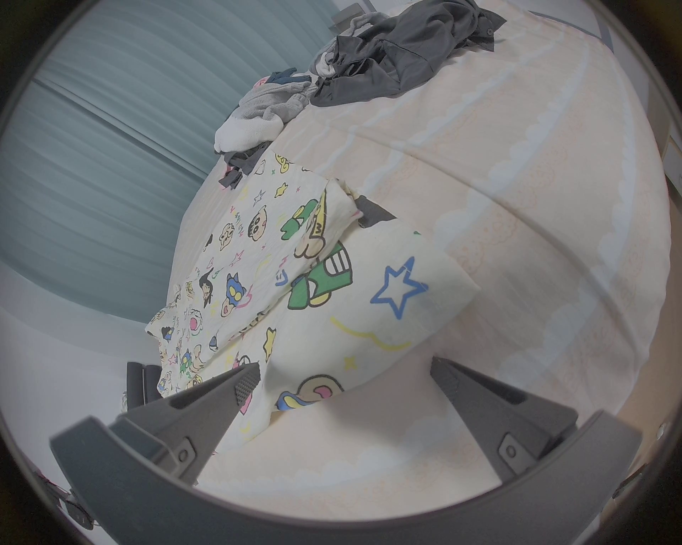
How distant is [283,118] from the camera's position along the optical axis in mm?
322

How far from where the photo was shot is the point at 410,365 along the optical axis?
77 millimetres

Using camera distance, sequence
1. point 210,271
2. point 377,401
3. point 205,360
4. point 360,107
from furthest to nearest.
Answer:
point 210,271 → point 360,107 → point 205,360 → point 377,401

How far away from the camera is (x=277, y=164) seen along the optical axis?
228 mm

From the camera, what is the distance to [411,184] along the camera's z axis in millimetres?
115

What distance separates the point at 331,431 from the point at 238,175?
1.553ft

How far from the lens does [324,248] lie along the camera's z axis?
107 mm

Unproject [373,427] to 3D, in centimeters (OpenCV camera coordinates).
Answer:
(1.6, 7.7, 7.4)

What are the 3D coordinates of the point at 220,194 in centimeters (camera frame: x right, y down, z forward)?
(-34.3, -22.0, 44.1)

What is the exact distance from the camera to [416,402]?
2.75 inches

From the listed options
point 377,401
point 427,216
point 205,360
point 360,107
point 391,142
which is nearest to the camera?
point 377,401

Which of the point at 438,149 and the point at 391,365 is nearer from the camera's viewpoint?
the point at 391,365

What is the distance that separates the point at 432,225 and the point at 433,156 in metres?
0.06

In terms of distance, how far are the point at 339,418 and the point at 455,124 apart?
0.741 ft

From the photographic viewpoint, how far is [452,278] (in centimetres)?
7.8

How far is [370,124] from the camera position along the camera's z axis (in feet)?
0.56

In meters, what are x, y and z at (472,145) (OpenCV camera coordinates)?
(0.095, -0.091, 0.097)

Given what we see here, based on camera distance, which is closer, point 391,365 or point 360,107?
point 391,365

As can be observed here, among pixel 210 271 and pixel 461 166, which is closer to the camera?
pixel 461 166

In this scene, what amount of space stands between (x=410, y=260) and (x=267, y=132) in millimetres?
413

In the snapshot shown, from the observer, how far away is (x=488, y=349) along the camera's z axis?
0.207 feet

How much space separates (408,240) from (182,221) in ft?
4.46
